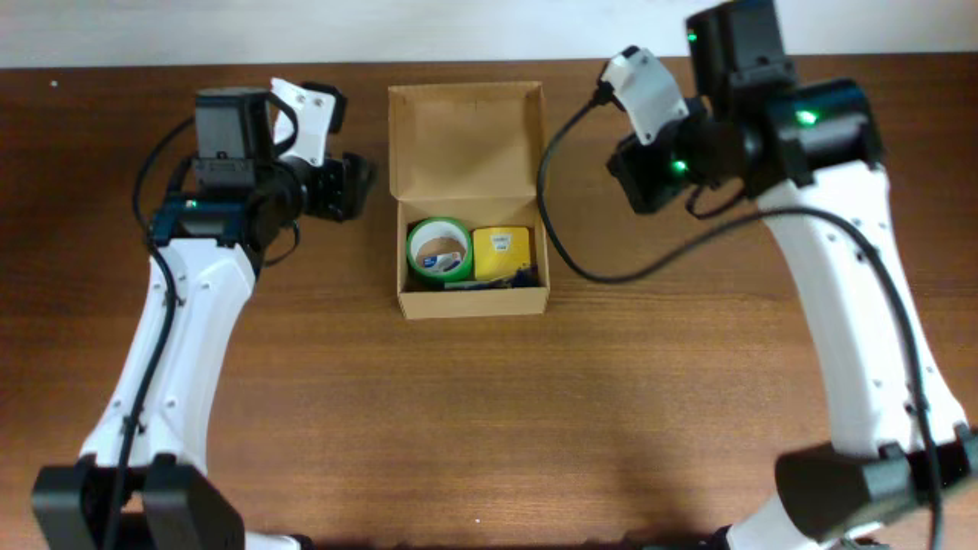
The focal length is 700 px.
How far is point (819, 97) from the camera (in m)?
0.452
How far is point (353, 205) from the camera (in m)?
0.716
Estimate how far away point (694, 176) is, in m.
0.579
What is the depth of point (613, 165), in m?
0.695
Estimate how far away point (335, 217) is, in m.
0.705
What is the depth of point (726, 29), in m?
0.502
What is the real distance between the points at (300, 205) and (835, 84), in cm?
46.2
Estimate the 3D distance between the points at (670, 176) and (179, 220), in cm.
40.1
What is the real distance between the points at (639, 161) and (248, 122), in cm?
33.5
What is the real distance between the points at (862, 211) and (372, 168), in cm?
49.9
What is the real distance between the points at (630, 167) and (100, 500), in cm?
46.9
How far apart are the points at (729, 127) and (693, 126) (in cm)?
9.4
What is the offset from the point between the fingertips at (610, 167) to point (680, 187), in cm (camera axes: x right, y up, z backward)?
4.8, -3.1, 8.5
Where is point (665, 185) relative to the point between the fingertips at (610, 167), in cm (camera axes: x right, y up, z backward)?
3.3, -3.1, 9.3
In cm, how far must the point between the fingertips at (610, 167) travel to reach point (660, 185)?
10.3
